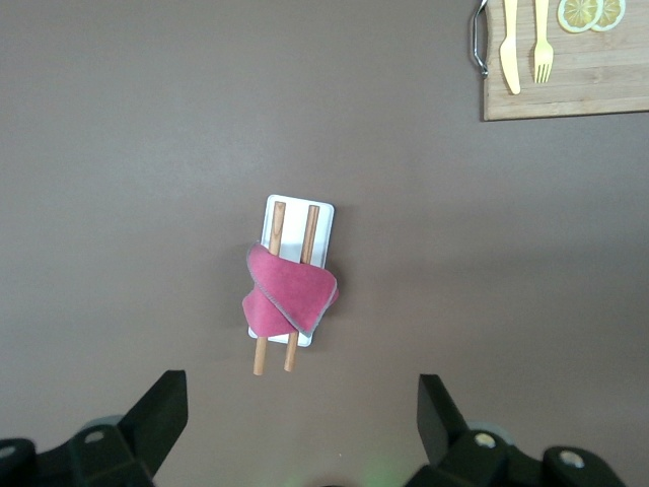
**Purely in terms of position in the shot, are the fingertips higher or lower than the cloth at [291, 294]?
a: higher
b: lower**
b

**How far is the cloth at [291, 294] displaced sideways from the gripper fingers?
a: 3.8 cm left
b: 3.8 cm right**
a

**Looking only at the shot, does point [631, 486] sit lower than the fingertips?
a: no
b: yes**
b

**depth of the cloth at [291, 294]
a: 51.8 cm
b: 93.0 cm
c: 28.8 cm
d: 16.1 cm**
a

